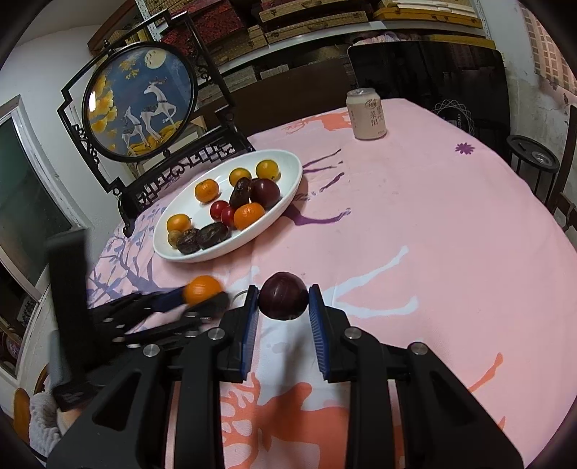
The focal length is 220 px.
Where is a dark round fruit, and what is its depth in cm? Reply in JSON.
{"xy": [283, 297], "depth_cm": 11.4}
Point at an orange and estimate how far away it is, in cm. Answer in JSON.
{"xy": [245, 215], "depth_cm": 24.9}
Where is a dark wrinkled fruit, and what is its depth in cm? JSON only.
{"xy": [213, 233], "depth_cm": 25.8}
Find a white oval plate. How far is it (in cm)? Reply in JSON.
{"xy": [185, 202], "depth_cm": 38.9}
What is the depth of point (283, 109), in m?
1.035
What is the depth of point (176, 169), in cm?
50.1
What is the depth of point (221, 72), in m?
0.924
